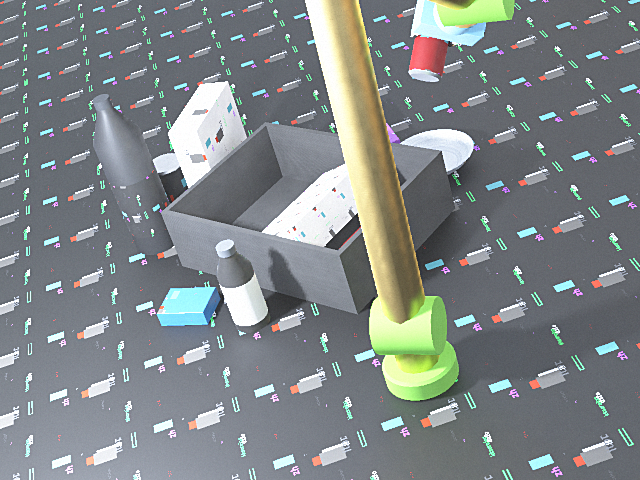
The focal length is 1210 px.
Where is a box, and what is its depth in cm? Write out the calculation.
Position in the image: (188, 306)
Edges: (160, 307), (216, 305)
Size in the image = sqrt((216 - 160)^2 + (307 - 305)^2) = 56 px
Physical size ≈ 9.5 cm
Distance from the camera = focal length * physical size / size in the image = 1210 * 9.5 / 56 = 205.3 cm
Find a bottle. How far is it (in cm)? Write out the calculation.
Position in the image: (131, 177)
Edges: (99, 95), (162, 252)
Size in the image = sqrt((162 - 99)^2 + (252 - 95)^2) = 169 px
Physical size ≈ 31.8 cm
Distance from the camera = focal length * physical size / size in the image = 1210 * 31.8 / 169 = 227.7 cm
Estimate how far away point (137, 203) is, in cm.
216.8
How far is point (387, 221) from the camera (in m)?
1.60
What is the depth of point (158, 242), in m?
2.22
